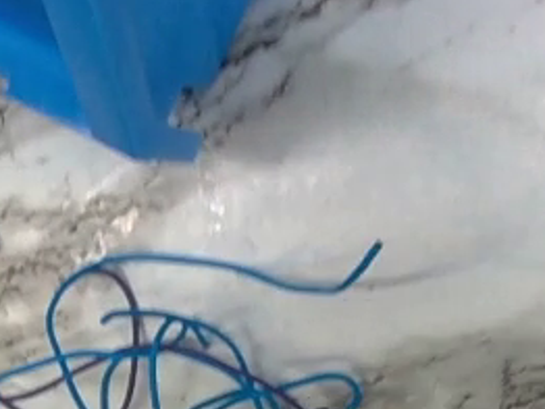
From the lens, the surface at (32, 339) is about 0.254 m away.
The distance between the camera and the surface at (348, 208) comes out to 0.226 m.
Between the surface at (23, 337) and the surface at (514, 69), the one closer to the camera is the surface at (514, 69).
